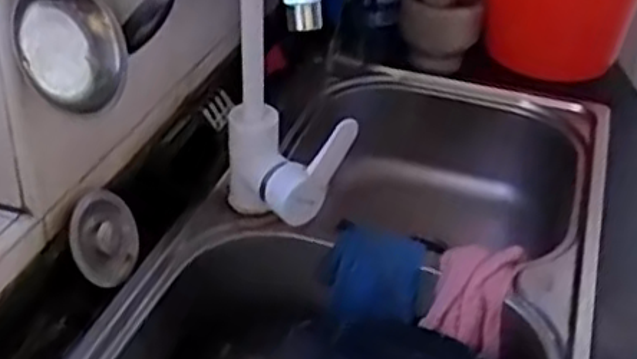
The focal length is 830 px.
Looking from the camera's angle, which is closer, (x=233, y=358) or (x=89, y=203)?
(x=89, y=203)

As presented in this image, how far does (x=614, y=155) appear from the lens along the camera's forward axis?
911mm

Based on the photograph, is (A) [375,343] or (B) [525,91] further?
(B) [525,91]

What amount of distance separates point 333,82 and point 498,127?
0.21m

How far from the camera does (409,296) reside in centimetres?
77.6

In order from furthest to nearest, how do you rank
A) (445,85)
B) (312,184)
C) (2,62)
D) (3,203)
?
(445,85) → (312,184) → (3,203) → (2,62)

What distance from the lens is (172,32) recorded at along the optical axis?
862 mm

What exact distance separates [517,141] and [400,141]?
0.463ft

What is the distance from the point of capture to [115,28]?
631 mm

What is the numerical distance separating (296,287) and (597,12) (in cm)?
64.3

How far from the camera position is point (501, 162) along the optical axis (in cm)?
103.3

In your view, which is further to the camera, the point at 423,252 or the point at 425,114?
the point at 425,114

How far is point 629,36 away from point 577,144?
0.32m

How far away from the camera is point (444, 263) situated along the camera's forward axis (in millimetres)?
790

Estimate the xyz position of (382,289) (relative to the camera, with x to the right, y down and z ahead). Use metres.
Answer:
(0.059, 0.103, 0.779)

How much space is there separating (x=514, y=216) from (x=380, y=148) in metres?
0.19

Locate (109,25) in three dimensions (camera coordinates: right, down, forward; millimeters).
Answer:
(-161, -119, 628)

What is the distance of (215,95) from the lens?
89.6 centimetres

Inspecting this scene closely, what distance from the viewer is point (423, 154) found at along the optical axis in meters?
1.05

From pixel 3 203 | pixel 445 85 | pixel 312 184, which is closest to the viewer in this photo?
pixel 3 203

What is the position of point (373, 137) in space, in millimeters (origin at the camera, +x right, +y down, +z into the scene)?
(70, -54, 1058)

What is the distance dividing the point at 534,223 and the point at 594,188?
20.3 cm

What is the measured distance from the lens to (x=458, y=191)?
1.06 meters
